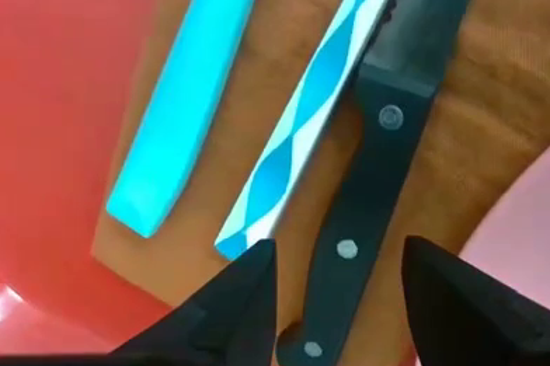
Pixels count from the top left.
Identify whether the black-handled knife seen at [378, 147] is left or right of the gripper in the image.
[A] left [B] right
B
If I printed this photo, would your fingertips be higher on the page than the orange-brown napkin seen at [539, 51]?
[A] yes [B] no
B
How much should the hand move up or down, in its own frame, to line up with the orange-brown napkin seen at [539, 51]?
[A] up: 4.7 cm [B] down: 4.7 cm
A
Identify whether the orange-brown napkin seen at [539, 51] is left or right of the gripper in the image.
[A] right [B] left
A
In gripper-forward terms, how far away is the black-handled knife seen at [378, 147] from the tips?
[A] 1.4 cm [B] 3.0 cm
A
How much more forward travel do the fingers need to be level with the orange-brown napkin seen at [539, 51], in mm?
6 mm
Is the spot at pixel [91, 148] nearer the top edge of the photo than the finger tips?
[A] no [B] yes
B
